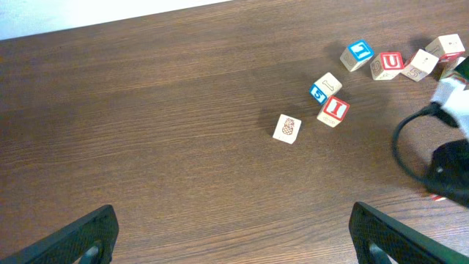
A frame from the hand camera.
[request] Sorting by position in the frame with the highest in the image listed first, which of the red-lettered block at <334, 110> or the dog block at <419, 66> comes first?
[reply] the dog block
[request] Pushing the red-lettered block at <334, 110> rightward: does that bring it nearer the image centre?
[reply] no
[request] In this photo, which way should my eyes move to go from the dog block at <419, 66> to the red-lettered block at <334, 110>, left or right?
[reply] left
